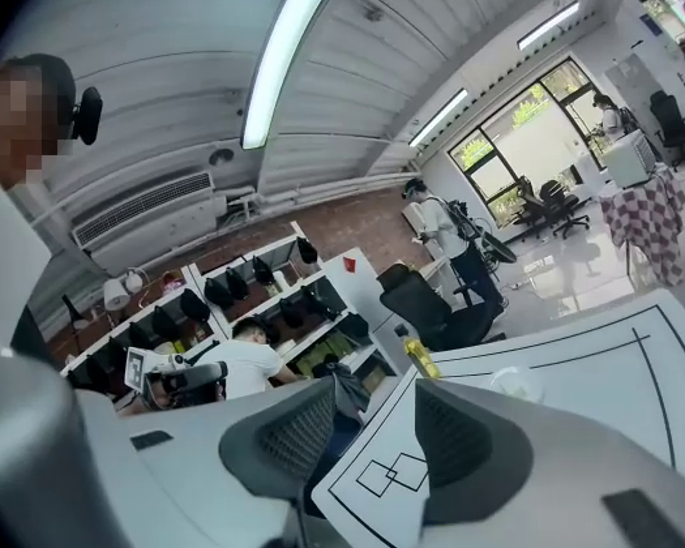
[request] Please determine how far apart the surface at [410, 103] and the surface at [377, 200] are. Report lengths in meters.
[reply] 1.90
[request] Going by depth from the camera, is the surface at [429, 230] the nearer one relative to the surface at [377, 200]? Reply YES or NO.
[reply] YES
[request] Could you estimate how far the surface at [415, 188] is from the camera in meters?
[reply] 1.82
